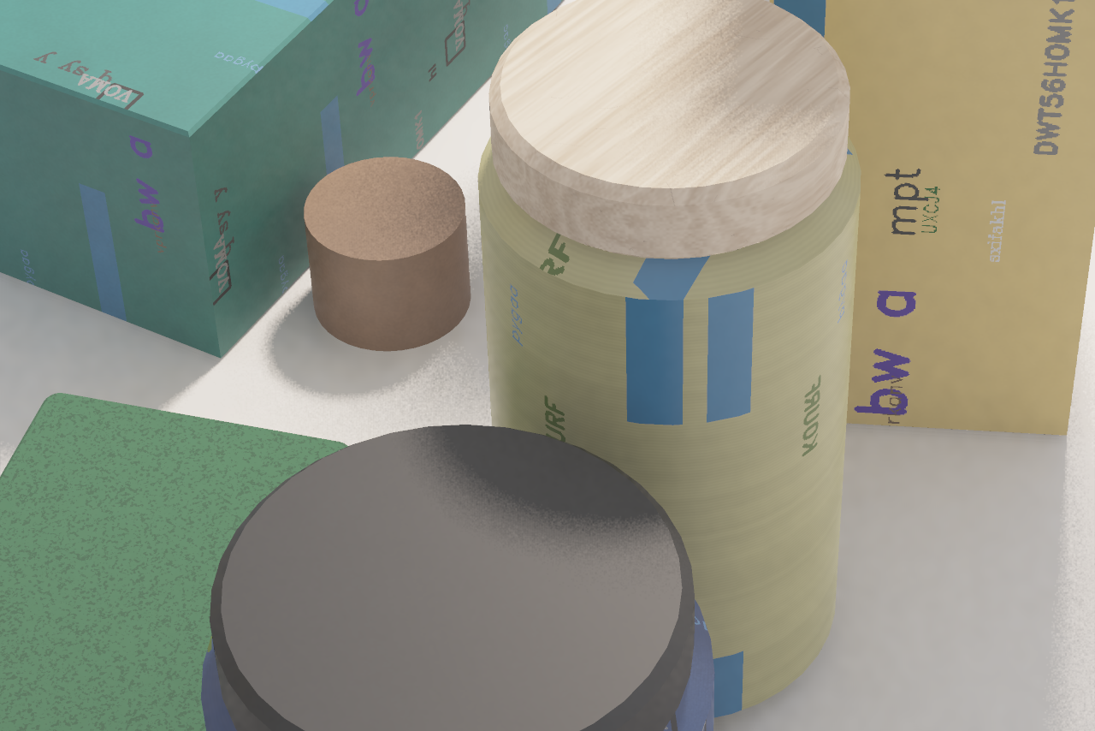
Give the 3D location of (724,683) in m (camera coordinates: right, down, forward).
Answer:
(0.033, 0.060, 0.539)

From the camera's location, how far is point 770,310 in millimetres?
478

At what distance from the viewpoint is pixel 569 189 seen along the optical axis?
465 mm

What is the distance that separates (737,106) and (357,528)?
95 millimetres

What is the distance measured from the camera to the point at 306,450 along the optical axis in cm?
57.5

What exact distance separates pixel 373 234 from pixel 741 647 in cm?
14.0

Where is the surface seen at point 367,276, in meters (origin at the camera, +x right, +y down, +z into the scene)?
(-0.039, -0.019, 0.618)

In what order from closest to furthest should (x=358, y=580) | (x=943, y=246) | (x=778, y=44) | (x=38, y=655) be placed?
1. (x=358, y=580)
2. (x=778, y=44)
3. (x=38, y=655)
4. (x=943, y=246)

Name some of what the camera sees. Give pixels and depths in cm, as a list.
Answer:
- cylinder [387,253]: 61.6 cm

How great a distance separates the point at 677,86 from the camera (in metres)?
0.481

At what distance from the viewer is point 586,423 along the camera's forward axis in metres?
0.496

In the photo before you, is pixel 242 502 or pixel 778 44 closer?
pixel 778 44

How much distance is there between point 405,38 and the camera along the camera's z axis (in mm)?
658

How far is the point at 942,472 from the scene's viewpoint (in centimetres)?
60.0

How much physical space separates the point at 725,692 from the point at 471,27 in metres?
0.210

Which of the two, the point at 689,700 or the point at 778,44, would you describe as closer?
the point at 689,700

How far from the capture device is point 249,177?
24.24 inches

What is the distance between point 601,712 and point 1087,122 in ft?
0.595
